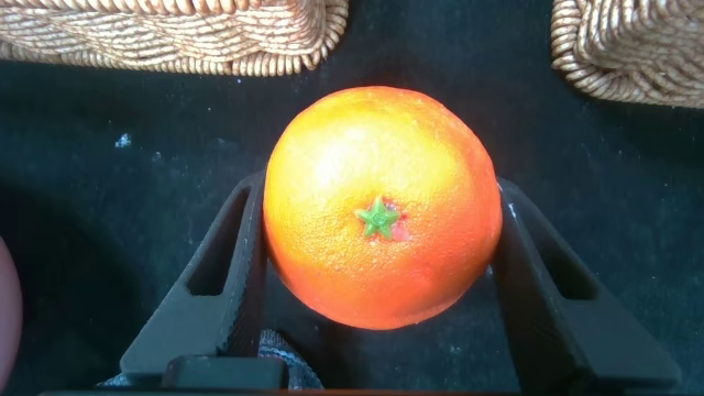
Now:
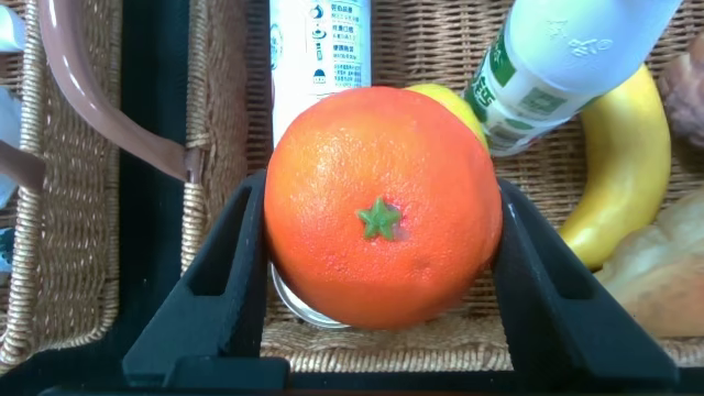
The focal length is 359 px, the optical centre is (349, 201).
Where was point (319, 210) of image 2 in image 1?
moved
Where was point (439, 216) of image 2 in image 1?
moved
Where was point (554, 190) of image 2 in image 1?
out of view
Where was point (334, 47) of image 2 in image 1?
out of view
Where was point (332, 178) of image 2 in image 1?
moved
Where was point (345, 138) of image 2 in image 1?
moved
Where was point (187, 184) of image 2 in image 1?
out of view
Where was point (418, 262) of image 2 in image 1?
moved
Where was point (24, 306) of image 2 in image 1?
out of view
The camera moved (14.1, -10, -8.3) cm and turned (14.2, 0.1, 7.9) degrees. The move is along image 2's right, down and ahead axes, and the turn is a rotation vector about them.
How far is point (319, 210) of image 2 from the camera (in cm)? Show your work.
Match in image 1: it moved, so can't triangulate
Depth ≈ 9.2 cm
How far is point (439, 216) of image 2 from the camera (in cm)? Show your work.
Match in image 1: it moved, so can't triangulate
Depth ≈ 9.1 cm
